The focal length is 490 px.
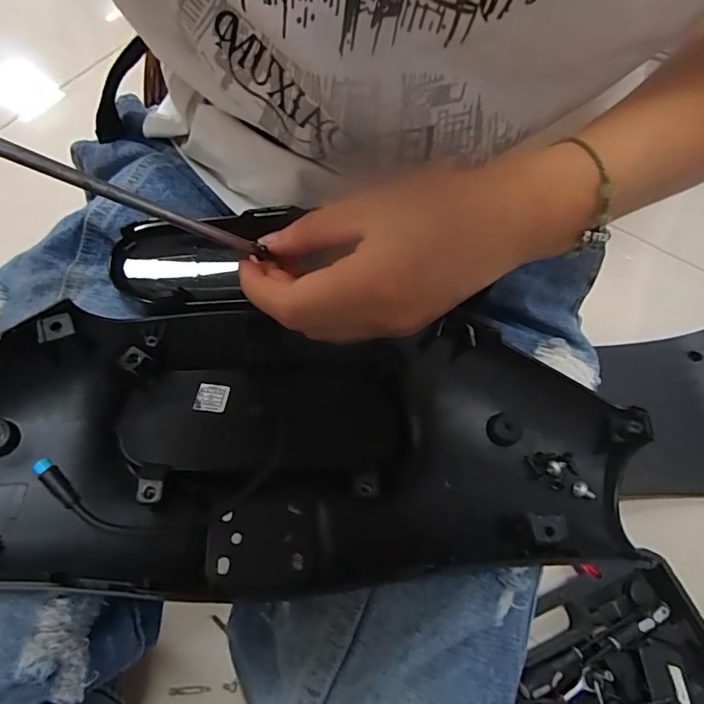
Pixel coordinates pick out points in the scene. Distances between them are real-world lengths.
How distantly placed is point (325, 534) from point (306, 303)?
11.7 centimetres

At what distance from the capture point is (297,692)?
232 mm

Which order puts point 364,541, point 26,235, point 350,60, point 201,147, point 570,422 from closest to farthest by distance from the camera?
point 350,60, point 364,541, point 570,422, point 201,147, point 26,235

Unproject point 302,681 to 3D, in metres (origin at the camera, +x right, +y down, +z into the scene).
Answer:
(-0.024, 0.151, 0.232)

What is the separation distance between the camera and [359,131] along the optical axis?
240 millimetres

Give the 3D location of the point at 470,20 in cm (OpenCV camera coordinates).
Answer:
(5.0, -14.2, 21.0)

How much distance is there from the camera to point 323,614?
24.8 cm

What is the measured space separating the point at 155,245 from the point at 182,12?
12.7 cm

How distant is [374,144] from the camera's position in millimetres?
245

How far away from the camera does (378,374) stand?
0.29 m

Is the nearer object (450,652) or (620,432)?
(450,652)

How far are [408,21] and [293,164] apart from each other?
10.1 centimetres

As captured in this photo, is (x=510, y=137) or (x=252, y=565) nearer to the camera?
(x=252, y=565)

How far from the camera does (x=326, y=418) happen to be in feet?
0.94

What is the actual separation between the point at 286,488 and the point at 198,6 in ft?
0.86

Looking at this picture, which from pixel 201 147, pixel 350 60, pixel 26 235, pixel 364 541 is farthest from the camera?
pixel 26 235

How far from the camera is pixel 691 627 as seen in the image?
725mm

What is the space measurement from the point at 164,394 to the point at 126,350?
3.3cm

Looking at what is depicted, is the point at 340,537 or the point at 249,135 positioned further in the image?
the point at 249,135

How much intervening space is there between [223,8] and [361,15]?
0.10m

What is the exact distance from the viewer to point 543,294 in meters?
0.34

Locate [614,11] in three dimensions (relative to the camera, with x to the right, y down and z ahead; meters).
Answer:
(0.107, -0.141, 0.208)

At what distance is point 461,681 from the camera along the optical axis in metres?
0.23
